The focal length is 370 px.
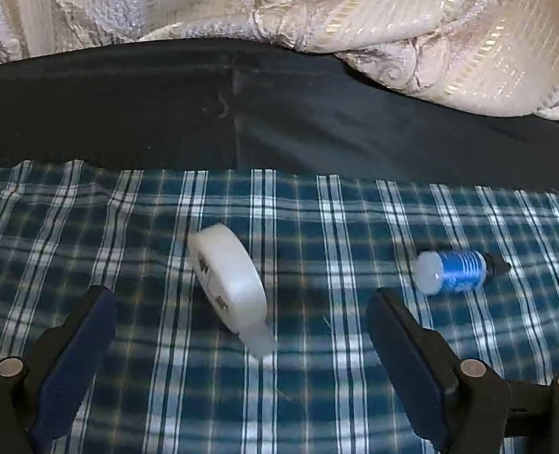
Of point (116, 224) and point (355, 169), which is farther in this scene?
point (355, 169)

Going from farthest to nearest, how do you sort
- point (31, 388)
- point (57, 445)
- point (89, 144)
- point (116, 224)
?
point (89, 144)
point (116, 224)
point (57, 445)
point (31, 388)

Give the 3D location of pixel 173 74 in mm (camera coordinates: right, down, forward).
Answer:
(-78, -113, 254)

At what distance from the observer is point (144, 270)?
166 millimetres

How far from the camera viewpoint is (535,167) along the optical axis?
256 millimetres

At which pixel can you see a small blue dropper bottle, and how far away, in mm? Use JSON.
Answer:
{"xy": [453, 271], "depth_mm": 165}

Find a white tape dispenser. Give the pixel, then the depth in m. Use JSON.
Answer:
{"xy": [228, 278], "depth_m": 0.129}

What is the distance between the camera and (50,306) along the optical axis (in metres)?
0.147

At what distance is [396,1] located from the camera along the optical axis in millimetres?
234

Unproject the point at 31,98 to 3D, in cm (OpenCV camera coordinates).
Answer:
(-18.7, -9.5, 22.6)

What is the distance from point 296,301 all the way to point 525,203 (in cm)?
18.7

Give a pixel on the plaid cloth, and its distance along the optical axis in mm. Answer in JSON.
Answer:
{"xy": [179, 445], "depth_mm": 124}

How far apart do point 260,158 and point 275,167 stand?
0.036 ft

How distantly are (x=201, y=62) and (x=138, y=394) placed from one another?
232 millimetres

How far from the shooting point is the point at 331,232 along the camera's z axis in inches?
7.61

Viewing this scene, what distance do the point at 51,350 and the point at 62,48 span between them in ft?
0.957

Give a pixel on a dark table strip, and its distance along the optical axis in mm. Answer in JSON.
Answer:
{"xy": [240, 118], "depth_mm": 236}

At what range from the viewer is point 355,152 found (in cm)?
23.2

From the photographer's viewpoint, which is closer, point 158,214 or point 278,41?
point 158,214

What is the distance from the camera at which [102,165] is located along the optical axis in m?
0.199

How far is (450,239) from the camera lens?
20.0 cm
